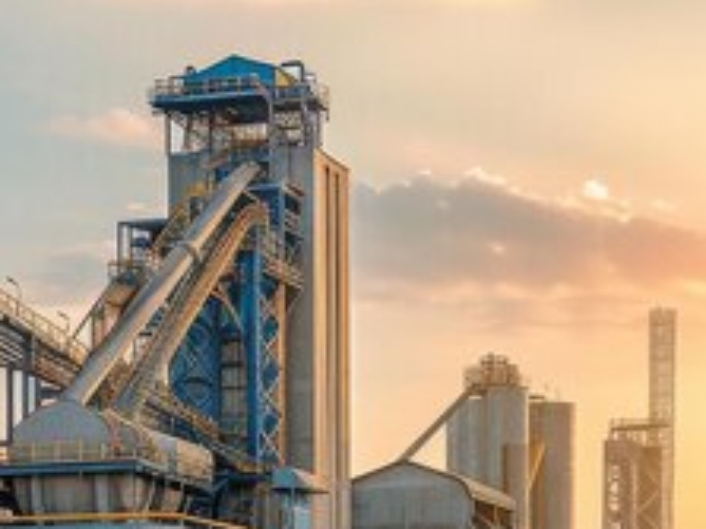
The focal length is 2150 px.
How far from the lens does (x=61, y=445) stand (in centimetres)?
7146

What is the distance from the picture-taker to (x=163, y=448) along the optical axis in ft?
243

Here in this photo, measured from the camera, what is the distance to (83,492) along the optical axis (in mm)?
71003

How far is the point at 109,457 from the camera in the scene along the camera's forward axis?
7084cm
